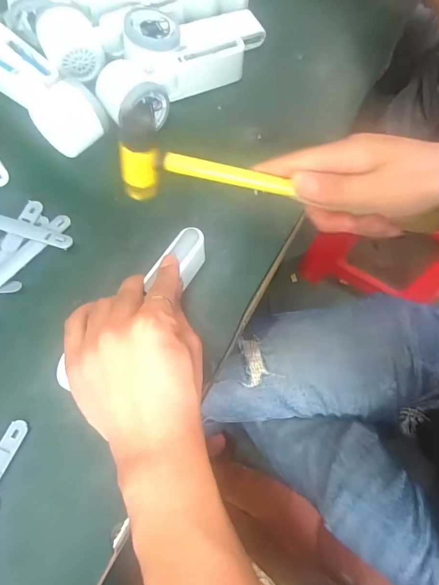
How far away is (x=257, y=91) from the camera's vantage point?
44.1 centimetres

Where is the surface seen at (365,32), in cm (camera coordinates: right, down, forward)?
(17.8, -31.2, 44.3)

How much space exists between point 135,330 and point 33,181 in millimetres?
253

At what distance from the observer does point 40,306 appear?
0.352 m

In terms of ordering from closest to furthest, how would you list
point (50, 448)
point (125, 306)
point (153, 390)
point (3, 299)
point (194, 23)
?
point (153, 390) < point (125, 306) < point (50, 448) < point (3, 299) < point (194, 23)

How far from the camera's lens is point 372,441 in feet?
1.337

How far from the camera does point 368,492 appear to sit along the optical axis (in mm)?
380

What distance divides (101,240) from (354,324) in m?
0.292

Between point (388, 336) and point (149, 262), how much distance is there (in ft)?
0.930

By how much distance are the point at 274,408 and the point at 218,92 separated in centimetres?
37.2

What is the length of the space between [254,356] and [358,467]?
16.6cm

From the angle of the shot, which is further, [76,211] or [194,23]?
[194,23]

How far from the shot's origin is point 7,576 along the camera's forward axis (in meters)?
0.283

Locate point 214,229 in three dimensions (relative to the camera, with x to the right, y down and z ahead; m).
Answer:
(-0.003, -0.062, 0.373)

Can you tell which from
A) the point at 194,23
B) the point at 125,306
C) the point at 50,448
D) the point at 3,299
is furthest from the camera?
the point at 194,23

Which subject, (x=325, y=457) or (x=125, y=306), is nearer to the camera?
(x=125, y=306)

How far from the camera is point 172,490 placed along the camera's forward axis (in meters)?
0.224

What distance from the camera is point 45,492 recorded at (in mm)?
305

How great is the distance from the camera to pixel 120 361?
0.242 metres

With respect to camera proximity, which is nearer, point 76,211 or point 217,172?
point 217,172

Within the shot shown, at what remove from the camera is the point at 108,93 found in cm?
39.6

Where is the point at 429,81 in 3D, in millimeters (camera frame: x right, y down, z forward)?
(383, -381, 659)

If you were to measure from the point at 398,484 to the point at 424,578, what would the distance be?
10.4 centimetres
